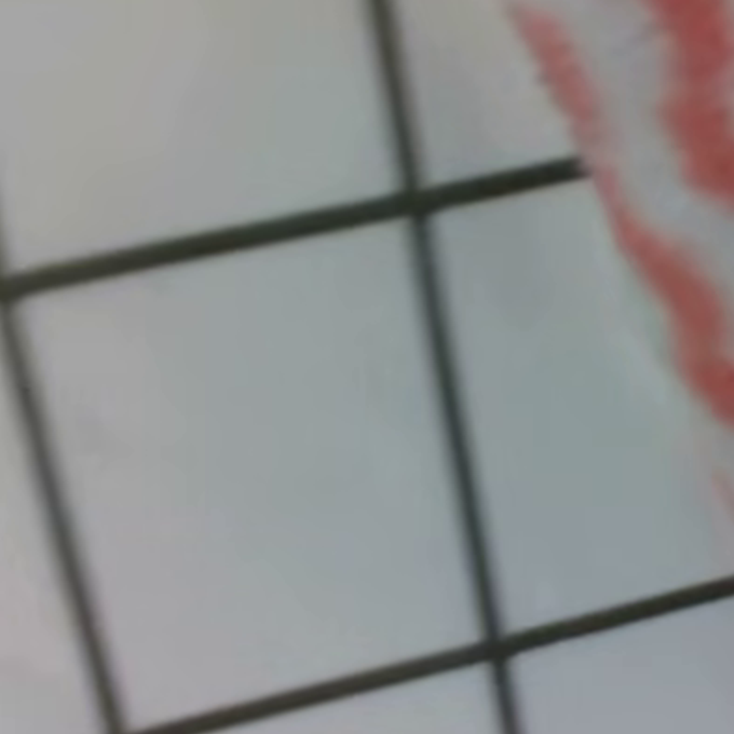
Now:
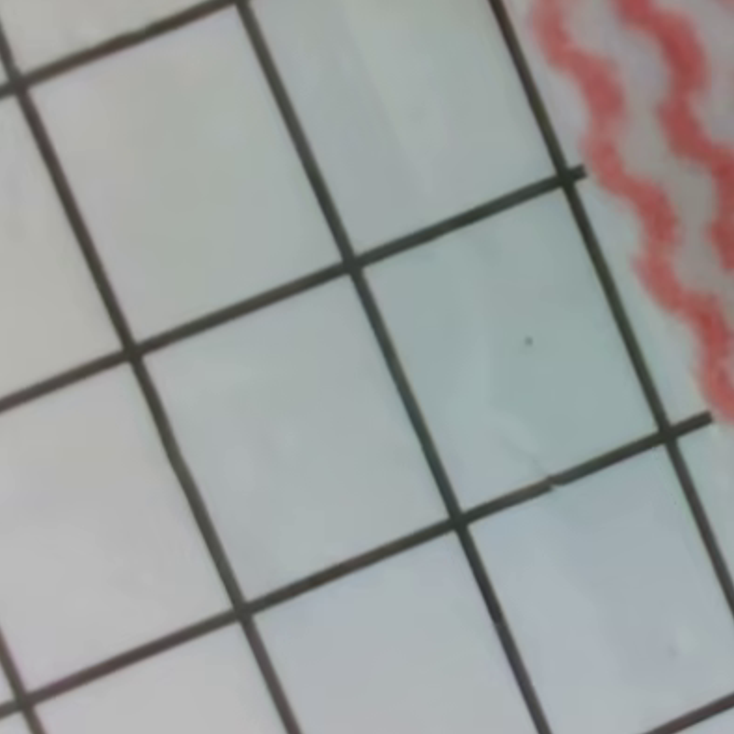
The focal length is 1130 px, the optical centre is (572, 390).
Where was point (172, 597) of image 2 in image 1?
[278, 164]
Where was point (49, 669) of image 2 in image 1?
[40, 249]
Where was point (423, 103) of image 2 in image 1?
out of view
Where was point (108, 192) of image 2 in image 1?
out of view
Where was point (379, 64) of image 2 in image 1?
out of view
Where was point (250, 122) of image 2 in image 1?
out of view
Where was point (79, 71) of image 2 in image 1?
out of view
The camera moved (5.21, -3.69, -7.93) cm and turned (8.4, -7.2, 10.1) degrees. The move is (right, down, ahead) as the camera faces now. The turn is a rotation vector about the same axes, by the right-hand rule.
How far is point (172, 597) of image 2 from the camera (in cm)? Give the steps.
Same point in image 1: (278, 164)
Lens distortion: small
Without the rotation = (278, 164) rotated by (-8.4, 7.2, -10.1) degrees = (409, 376)
Parallax in x = 409 − 172 = 237 px
Pixels from centre = 409 − 572 = -163 px
Depth = (focal length × move right − pixels from centre × move ahead) ÷ parallax = (1130 × 5.21 − (-163) × (-7.93)) ÷ 237 = (5887.3 − 1292.59) ÷ 237 = 4594.71 ÷ 237 = 19.4 cm
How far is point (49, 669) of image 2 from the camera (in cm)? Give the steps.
Same point in image 1: (40, 249)
Lens distortion: small
Without the rotation = (40, 249) rotated by (-8.4, 7.2, -10.1) degrees = (204, 496)
Parallax in y = 496 − 669 = -173 px
Pixels from centre = 496 − 390 = 106 px
Depth = (focal length × move down − pixels from centre × move ahead) ÷ parallax = (1130 × (-3.69) − 106 × (-7.93)) ÷ (-173) = (-4169.7 − (-840.58)) ÷ (-173) = -3329.12 ÷ (-173) = 19.2 cm
